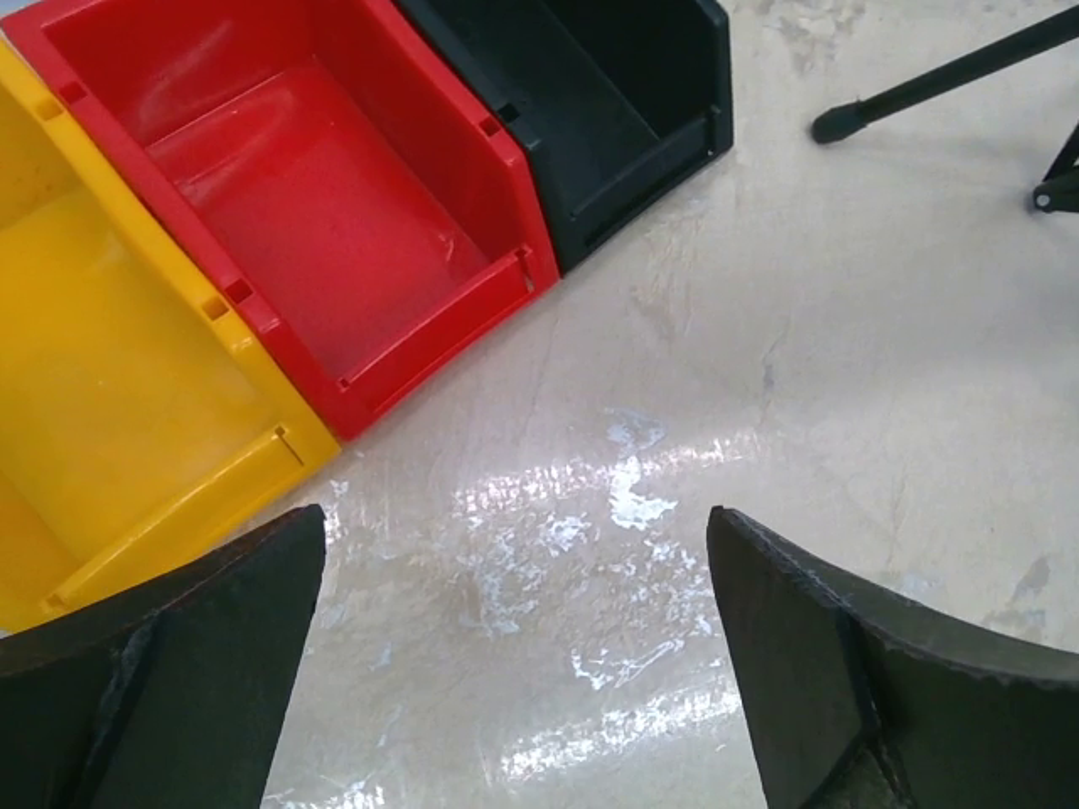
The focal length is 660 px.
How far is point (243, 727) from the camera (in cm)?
10.6
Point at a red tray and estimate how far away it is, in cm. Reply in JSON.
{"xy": [331, 176], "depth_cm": 31.5}
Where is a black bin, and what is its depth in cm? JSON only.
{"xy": [609, 91], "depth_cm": 35.6}
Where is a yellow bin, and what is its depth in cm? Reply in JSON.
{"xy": [155, 428], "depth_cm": 28.0}
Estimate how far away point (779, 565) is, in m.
0.104
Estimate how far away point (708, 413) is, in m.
0.337
